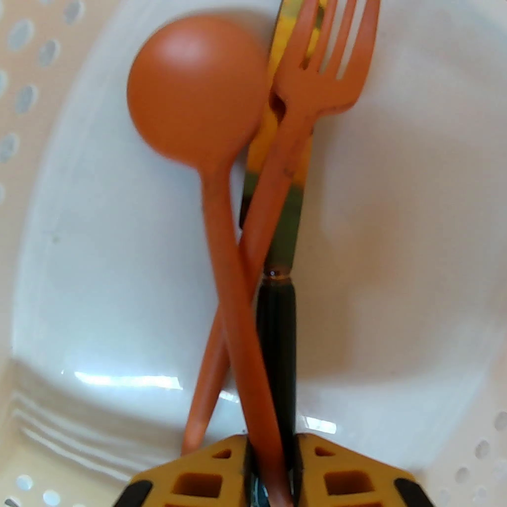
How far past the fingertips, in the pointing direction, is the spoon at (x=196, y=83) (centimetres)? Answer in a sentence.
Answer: Counting only the direction the gripper points, the spoon at (x=196, y=83) is ahead of the jaw tips by 2.5 cm.
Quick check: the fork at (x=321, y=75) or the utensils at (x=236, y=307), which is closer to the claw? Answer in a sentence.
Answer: Between the fork at (x=321, y=75) and the utensils at (x=236, y=307), my fingertips are closest to the utensils.
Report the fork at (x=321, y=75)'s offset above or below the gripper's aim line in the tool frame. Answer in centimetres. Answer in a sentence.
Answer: In the gripper frame, the vertical correction needed to align with the fork at (x=321, y=75) is 9.6 cm up.
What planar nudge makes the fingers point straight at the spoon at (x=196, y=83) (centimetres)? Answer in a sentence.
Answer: To face the spoon at (x=196, y=83) head-on, the hand should translate 1.9 cm left and 9.4 cm up.
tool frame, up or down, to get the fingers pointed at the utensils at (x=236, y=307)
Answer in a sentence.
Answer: To aim directly at the utensils at (x=236, y=307), the end effector must shift, in its own frame, up.
